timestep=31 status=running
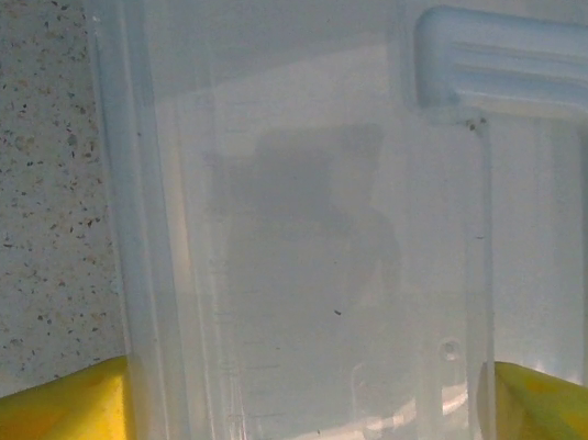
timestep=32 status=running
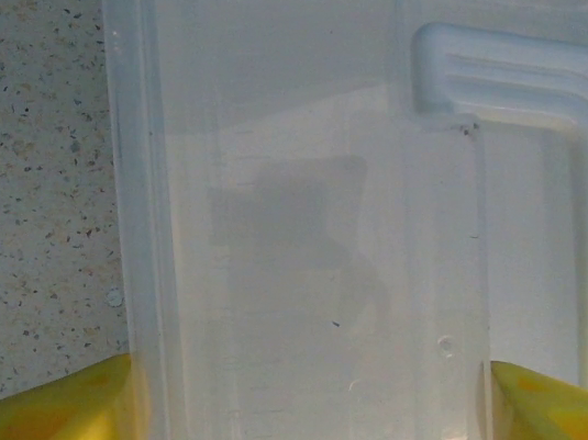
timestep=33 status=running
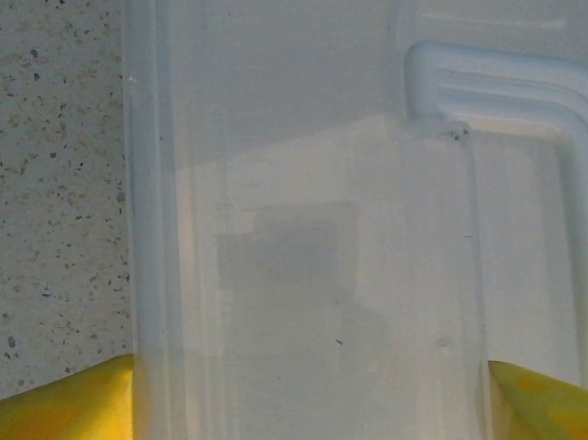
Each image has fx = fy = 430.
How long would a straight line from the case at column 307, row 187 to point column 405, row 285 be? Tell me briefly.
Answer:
Close to 6.8 cm.
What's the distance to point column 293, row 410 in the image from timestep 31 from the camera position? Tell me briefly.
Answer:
21.4 cm.
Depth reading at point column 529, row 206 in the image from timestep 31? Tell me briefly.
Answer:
21.4 cm.
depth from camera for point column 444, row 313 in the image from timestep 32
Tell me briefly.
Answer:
I'd estimate 22.3 cm.
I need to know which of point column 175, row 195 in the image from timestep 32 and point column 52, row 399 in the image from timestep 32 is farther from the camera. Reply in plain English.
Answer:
Looks like point column 175, row 195 in the image from timestep 32.
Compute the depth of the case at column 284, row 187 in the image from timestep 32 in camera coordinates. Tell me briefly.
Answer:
Approximately 21.2 cm.
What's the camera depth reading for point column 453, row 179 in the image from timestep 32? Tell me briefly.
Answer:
It's about 22.6 cm away.
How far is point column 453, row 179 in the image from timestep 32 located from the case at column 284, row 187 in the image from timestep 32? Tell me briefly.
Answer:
Around 9.0 cm, point to point.
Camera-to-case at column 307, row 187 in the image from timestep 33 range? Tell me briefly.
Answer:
It's roughly 20.8 cm from the lens.
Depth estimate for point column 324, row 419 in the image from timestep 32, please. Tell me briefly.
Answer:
Around 21.5 cm.
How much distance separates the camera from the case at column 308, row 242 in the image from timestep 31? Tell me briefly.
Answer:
Roughly 21.0 cm from the viewpoint.
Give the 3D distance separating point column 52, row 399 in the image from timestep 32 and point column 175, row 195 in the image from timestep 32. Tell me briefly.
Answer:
approx 13.9 cm
